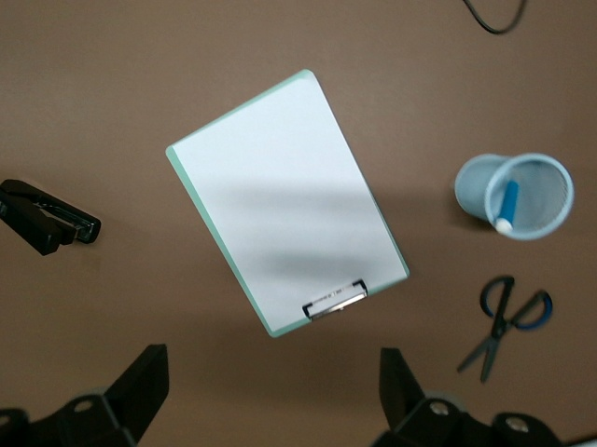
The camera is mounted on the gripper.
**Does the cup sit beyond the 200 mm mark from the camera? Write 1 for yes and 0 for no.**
1

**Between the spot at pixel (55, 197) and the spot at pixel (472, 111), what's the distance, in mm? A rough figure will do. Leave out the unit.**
580

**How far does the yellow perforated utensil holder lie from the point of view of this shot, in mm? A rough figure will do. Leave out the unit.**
Can't see any yellow perforated utensil holder

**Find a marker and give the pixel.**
(506, 206)

